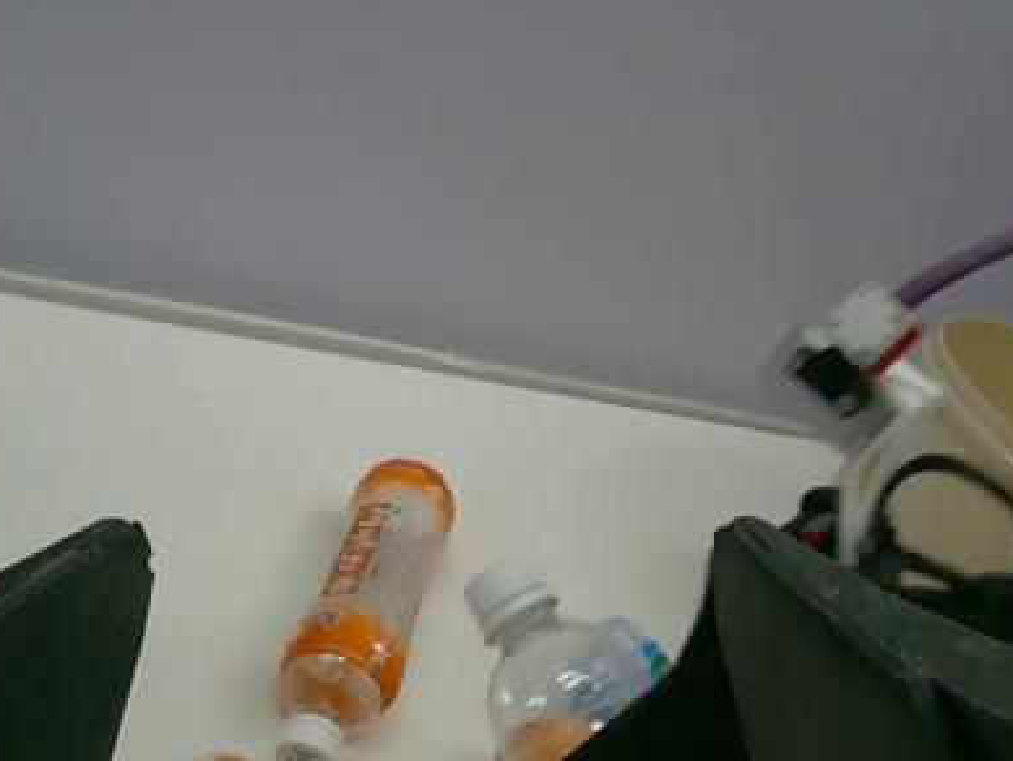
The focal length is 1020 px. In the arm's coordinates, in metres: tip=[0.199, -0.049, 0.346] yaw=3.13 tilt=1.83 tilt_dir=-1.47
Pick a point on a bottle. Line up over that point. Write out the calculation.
Bottle: pixel (345, 655)
Spot straight below the gripper: below the picture
Offset right in the picture ~ 0.053 m
Offset up in the picture ~ 0.234 m
Picture right, in the arm's axes = (cos(yaw), sin(yaw)) = (cos(3.13), sin(3.13)) = (-1.000, 0.012)
Picture up, in the arm's axes = (-sin(yaw), cos(yaw)) = (-0.012, -1.000)
Move = offset right * picture right + offset up * picture up = 0.053 * (-1.000, 0.012) + 0.234 * (-0.012, -1.000) = (-0.056, -0.233) m
Goal = tip + move = (0.199, -0.049) + (-0.056, -0.233) = (0.143, -0.282) m
Distance to move = sqrt((-0.056)**2 + (-0.233)**2) = 0.240 m
Lined up before the move (within 0.02 m)? 0.240 >= 0.02, so no
